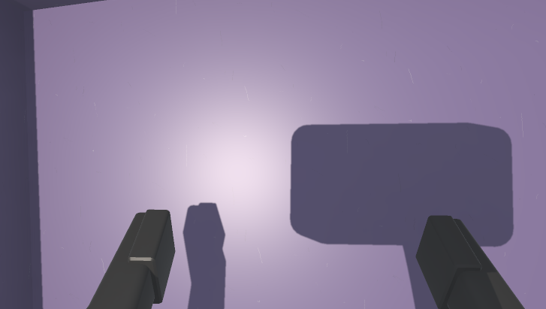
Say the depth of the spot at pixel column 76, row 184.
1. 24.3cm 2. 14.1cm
2. 14.1cm

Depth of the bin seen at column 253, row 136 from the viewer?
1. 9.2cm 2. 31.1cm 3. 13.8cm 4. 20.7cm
3. 13.8cm

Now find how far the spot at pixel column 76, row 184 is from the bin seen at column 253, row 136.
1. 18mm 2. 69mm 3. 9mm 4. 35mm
2. 69mm

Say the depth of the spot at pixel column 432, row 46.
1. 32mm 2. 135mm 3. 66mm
2. 135mm

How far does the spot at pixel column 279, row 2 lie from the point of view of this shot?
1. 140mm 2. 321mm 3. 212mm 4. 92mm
1. 140mm

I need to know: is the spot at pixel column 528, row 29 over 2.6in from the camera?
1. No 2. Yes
2. Yes

